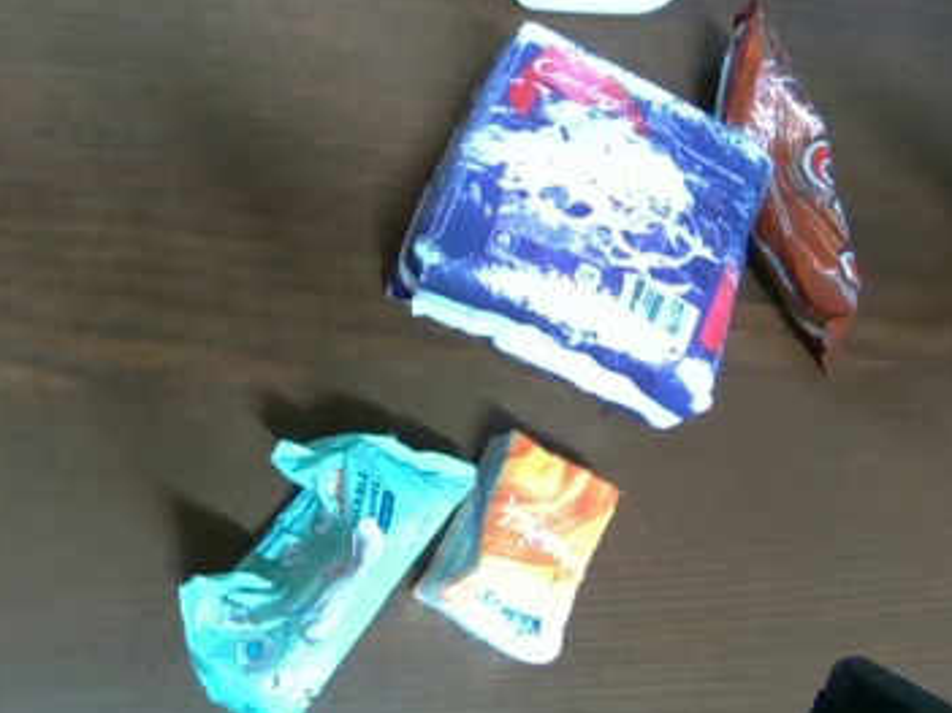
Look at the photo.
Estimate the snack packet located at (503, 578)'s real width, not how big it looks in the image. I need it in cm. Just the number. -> 5.3
